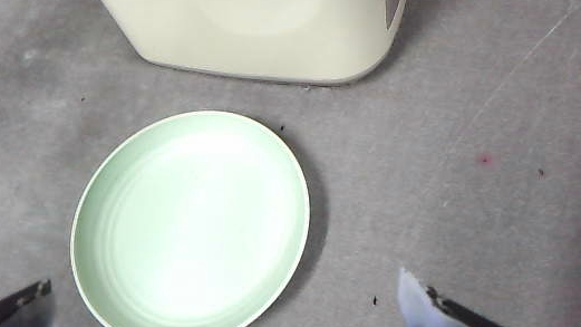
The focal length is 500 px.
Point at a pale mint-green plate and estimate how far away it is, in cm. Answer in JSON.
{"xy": [191, 224], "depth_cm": 41.7}
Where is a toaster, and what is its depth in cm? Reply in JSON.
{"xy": [267, 5], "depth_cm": 34.8}
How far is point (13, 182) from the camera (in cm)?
49.3
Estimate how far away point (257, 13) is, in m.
0.360
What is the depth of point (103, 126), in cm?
49.1
